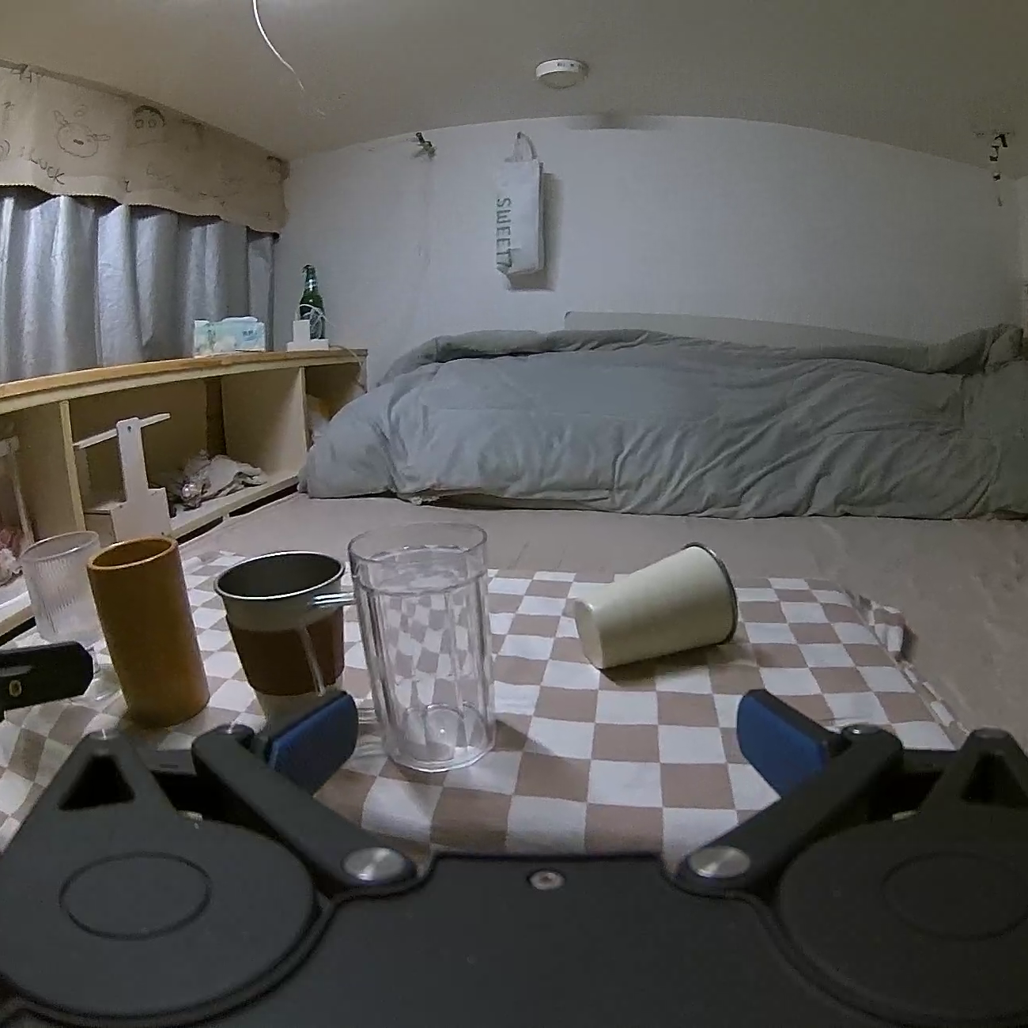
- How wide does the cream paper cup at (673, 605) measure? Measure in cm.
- My estimate is 7 cm.
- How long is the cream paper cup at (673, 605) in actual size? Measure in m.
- Somewhere around 0.12 m.
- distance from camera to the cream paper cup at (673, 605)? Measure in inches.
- That's 16 in.
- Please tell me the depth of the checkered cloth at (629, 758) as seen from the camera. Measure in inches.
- Around 13 in.
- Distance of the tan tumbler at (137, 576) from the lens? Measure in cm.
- The camera is 31 cm from the tan tumbler at (137, 576).
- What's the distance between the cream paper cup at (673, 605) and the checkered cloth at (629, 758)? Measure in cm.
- It's about 13 cm.
